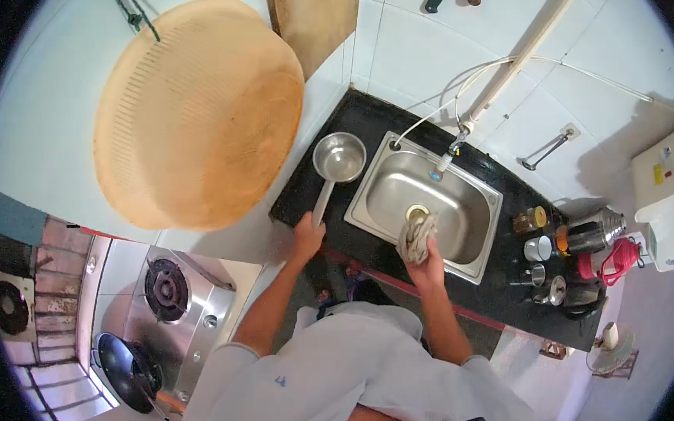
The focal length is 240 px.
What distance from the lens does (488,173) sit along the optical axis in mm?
758

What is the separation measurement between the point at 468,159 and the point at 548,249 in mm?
453

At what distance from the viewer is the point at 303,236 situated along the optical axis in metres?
0.559

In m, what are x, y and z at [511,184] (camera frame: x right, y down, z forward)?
(0.664, -0.101, 0.736)

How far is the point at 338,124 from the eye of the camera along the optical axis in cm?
79.0

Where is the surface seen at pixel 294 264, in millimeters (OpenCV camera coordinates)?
(-94, 119, 520)

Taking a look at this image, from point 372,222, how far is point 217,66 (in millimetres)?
615

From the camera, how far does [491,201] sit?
0.736 meters

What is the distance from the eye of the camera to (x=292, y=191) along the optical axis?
712mm

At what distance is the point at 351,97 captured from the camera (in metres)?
0.777

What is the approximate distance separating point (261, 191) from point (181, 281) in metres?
0.589

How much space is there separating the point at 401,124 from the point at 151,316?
1.121 metres

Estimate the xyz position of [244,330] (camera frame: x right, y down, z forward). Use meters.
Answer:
(-0.181, 0.232, 0.400)

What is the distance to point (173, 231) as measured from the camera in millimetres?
301

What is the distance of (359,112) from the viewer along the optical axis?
78.1cm

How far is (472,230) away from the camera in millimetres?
851
